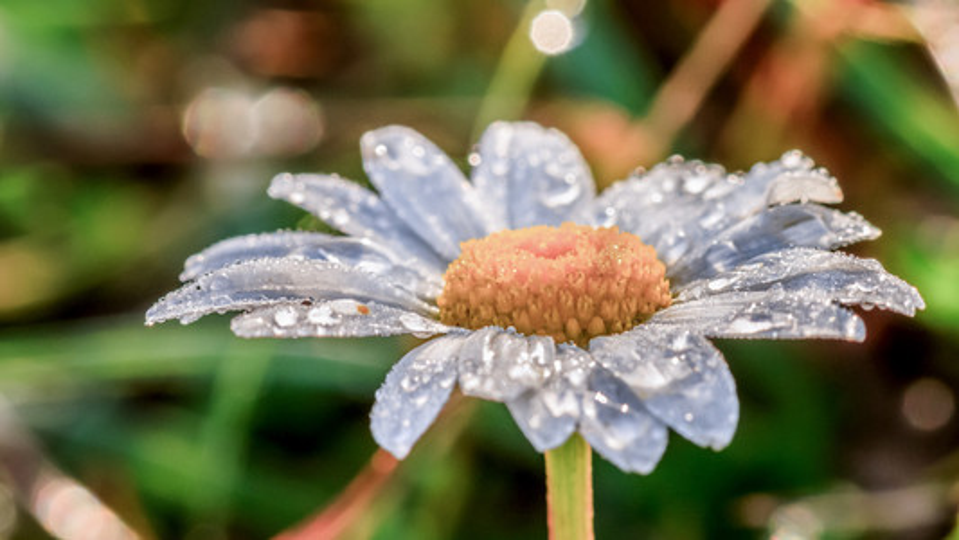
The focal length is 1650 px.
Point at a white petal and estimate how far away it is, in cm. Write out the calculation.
Location: (276, 288)
Endpoints: (146, 314), (430, 306)
Size in pixels = √((430 - 146)² + (314 - 306)²) = 284 px
Real size ≈ 1.7 cm
Distance = focal length × real size / size in pixels = 1650 × 1.7 / 284 = 9.9 cm
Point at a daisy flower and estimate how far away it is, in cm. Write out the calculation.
Location: (553, 285)
Endpoints: (159, 301), (914, 290)
Size in pixels = √((914 - 159)² + (301 - 290)²) = 755 px
Real size ≈ 4.8 cm
Distance = focal length × real size / size in pixels = 1650 × 4.8 / 755 = 10.5 cm
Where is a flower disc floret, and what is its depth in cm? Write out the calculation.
Location: (555, 283)
Endpoints: (445, 285), (668, 281)
Size in pixels = √((668 - 445)² + (285 - 281)²) = 223 px
Real size ≈ 1.4 cm
Distance = focal length × real size / size in pixels = 1650 × 1.4 / 223 = 10.4 cm
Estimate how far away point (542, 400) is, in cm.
8.8
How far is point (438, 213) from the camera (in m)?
0.119
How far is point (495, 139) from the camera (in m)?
0.128
